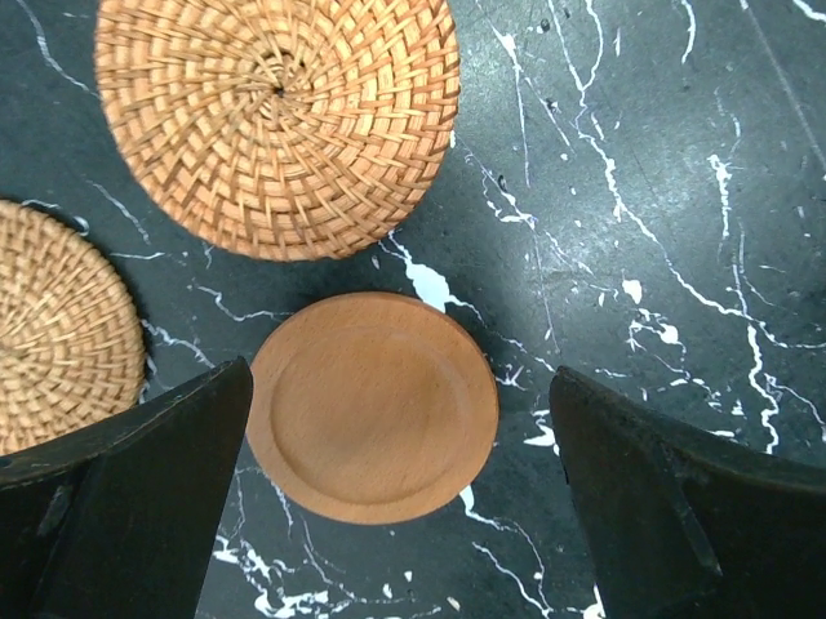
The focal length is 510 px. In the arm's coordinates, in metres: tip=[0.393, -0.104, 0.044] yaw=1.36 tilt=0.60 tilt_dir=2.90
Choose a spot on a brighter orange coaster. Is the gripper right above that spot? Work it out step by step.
Brighter orange coaster: at (374, 418)
Where the gripper would land: (397, 349)
Error right in the image ≈ -0.008 m
Error up in the image ≈ -0.025 m
Image right, in the arm's axes = (cos(yaw), sin(yaw)) = (cos(1.36), sin(1.36)) = (0.209, 0.978)
Image up, in the arm's axes = (-sin(yaw), cos(yaw)) = (-0.978, 0.209)
Move = error right · image right + error up · image up = -0.008 · (0.209, 0.978) + (-0.025) · (-0.978, 0.209) = (0.023, -0.013) m
New position = tip + move = (0.393, -0.104) + (0.023, -0.013) = (0.416, -0.117) m
Length of the move = √(0.023² + (-0.013)²) = 0.026 m
Lined up (within 0.02 m)? 0.026 ≥ 0.02, so no
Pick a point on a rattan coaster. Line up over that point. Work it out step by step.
Rattan coaster: at (285, 125)
Where the gripper would land: (397, 349)
Error right in the image ≈ -0.034 m
Error up in the image ≈ 0.072 m
Image right, in the arm's axes = (cos(yaw), sin(yaw)) = (cos(1.36), sin(1.36)) = (0.209, 0.978)
Image up, in the arm's axes = (-sin(yaw), cos(yaw)) = (-0.978, 0.209)
Move = error right · image right + error up · image up = -0.034 · (0.209, 0.978) + 0.072 · (-0.978, 0.209) = (-0.078, -0.018) m
New position = tip + move = (0.393, -0.104) + (-0.078, -0.018) = (0.315, -0.122) m
Length of the move = √((-0.078)² + (-0.018)²) = 0.080 m
Lined up already (within 0.02 m)? 0.080 ≥ 0.02, so no
